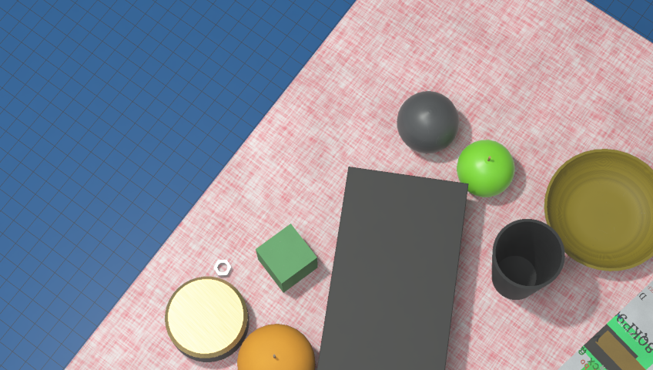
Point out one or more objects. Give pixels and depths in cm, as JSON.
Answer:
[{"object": "cup", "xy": [526, 258], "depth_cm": 136.3}, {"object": "ball", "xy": [427, 122], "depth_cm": 134.6}]

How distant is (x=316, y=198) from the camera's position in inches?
54.74

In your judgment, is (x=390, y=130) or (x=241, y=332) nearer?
(x=241, y=332)

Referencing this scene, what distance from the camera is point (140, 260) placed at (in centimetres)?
214.1

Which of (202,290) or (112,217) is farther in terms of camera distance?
(112,217)

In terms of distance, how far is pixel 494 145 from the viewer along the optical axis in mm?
1353

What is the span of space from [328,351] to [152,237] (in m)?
0.917

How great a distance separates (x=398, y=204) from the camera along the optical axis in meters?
1.329

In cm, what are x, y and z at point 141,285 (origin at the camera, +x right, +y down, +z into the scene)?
(-19.6, 10.6, 136.4)

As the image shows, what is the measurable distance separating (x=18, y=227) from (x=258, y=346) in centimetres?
99.5

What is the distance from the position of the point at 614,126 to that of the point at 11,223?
113.4 centimetres

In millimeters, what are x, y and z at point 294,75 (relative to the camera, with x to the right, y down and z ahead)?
(-55, -189, 2234)

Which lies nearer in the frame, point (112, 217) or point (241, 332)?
point (241, 332)

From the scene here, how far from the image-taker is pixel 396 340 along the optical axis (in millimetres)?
1288

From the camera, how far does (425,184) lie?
4.381 feet

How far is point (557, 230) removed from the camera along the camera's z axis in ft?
4.468

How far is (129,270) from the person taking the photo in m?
2.135

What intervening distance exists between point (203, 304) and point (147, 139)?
3.021 ft
